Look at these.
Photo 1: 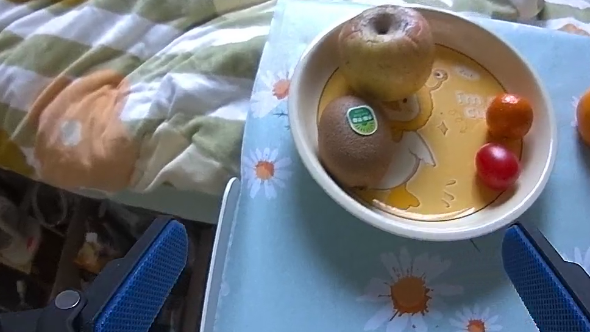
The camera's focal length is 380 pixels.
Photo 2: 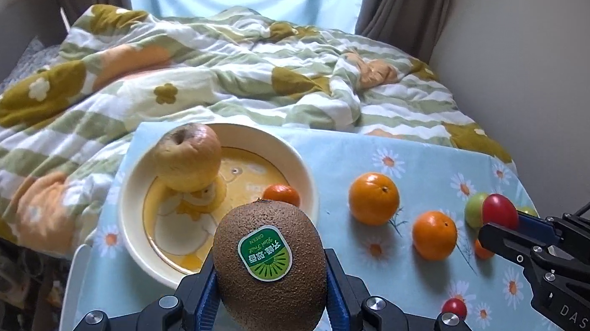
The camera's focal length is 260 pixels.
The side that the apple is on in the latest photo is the left.
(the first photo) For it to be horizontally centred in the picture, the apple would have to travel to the left.
